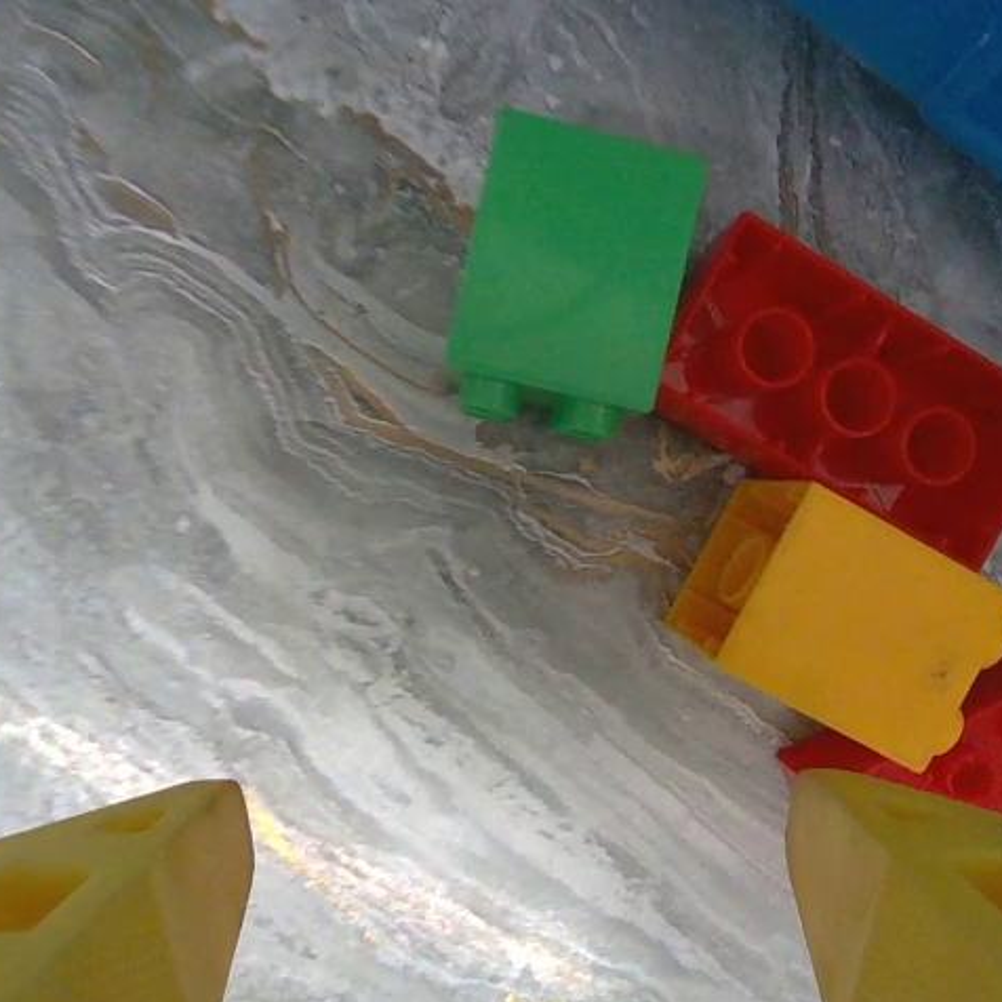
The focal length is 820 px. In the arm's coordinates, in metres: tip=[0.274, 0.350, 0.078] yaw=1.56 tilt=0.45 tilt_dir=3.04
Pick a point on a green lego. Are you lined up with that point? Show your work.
Green lego: at (577, 262)
Spot straight below the gripper: (504, 698)
Error right in the picture ≈ 0.011 m
Error up in the picture ≈ 0.070 m
Picture right, in the arm's axes = (cos(yaw), sin(yaw)) = (cos(1.56), sin(1.56)) = (0.011, 1.000)
Picture up, in the arm's axes = (-sin(yaw), cos(yaw)) = (-1.000, 0.011)
Move = error right × picture right + error up × picture up = 0.011 × (0.011, 1.000) + 0.070 × (-1.000, 0.011) = (-0.070, 0.012) m
New position = tip + move = (0.274, 0.350) + (-0.070, 0.012) = (0.204, 0.362) m
Distance to move = √((-0.070)² + 0.012²) = 0.071 m
Lined up (within 0.02 m)? 0.071 ≥ 0.02, so no
